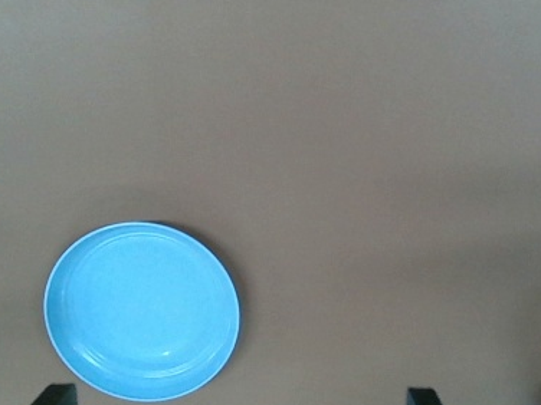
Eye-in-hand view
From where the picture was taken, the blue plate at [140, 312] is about 0.584 meters away.
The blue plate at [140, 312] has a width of 0.198 meters.
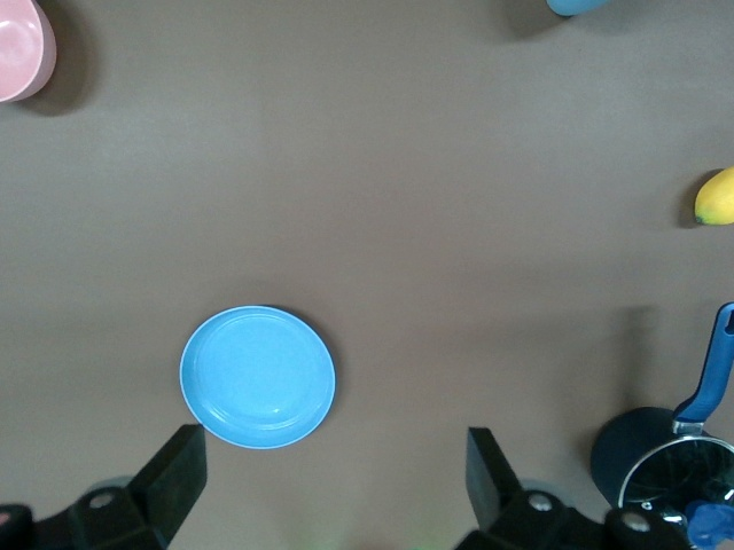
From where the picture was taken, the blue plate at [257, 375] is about 0.585 meters away.
